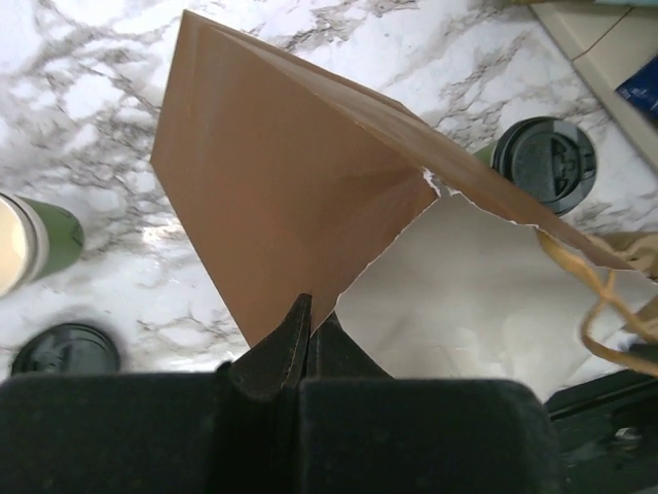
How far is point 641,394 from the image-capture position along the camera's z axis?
50.6 cm

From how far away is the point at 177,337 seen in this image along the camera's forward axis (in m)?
0.430

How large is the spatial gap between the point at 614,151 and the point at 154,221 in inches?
21.07

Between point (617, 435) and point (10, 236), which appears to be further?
point (617, 435)

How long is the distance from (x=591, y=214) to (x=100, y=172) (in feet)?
1.823

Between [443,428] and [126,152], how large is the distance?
451mm

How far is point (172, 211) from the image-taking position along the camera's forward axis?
0.420 metres

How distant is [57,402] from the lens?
0.033 meters

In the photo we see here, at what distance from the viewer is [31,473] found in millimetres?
29

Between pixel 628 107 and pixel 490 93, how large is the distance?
0.503 ft

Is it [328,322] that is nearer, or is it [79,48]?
[328,322]

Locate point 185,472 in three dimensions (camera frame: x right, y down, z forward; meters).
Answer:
(-0.011, 0.017, 0.031)

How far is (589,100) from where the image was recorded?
1.543 ft

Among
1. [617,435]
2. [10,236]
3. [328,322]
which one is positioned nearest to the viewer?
[328,322]

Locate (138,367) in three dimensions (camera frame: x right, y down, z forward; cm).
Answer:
(-20.7, 12.4, 42.7)

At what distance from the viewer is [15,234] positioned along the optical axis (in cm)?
28.7

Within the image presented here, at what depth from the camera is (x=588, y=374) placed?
498 mm
